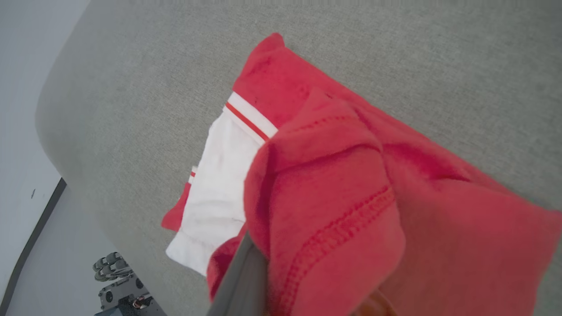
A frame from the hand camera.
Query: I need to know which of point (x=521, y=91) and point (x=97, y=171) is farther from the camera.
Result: point (x=97, y=171)
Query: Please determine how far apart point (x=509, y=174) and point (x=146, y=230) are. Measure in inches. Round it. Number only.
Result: 12
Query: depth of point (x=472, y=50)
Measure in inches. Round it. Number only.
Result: 5
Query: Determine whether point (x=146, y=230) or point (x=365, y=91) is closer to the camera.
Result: point (x=365, y=91)
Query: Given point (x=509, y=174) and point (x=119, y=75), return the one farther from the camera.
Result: point (x=119, y=75)
